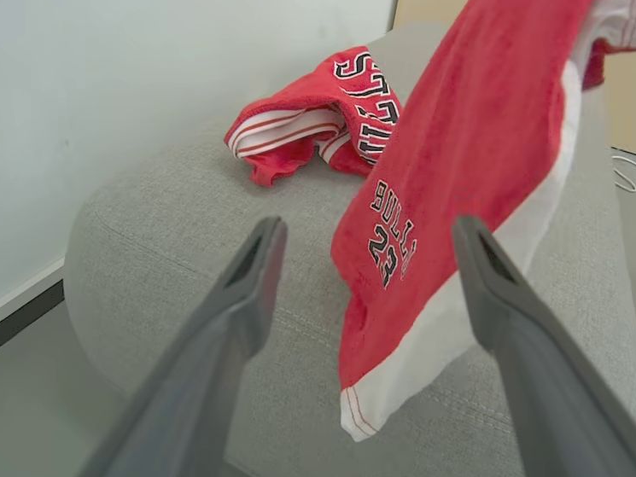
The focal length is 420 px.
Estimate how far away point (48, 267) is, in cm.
63.6
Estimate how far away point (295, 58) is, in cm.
108.9
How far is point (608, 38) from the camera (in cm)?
14.7
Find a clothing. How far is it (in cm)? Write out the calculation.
Position in the image: (329, 116)
Edges: (252, 173), (391, 89)
Apparent size = √((391 − 252)² + (173 − 89)²) = 162 px
True size ≈ 16.1 cm
Distance from the camera = focal length × true size ÷ apparent size = 420 × 16.1 ÷ 162 = 41.7 cm
